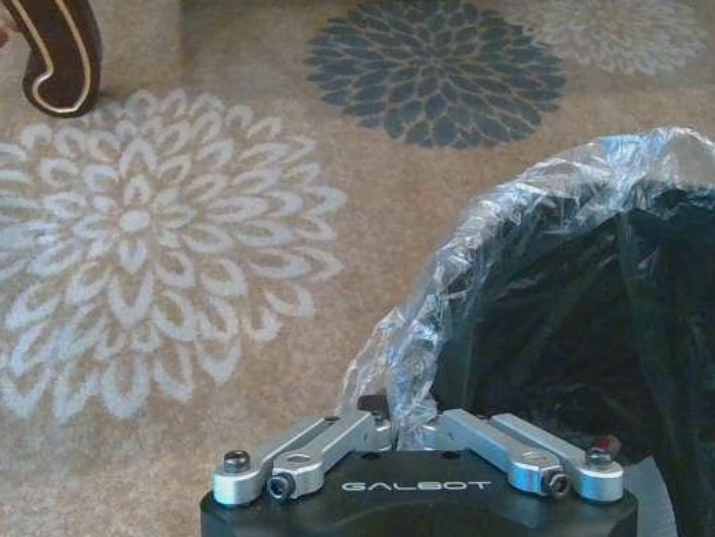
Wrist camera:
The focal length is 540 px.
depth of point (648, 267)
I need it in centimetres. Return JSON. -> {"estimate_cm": 21.5}
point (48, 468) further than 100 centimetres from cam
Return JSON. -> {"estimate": false}
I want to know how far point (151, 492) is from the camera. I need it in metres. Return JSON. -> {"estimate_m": 0.433}
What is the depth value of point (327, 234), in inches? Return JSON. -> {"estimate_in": 23.6}
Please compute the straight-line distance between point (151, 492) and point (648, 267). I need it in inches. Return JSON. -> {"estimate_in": 15.7}
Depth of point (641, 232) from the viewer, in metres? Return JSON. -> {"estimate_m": 0.210}
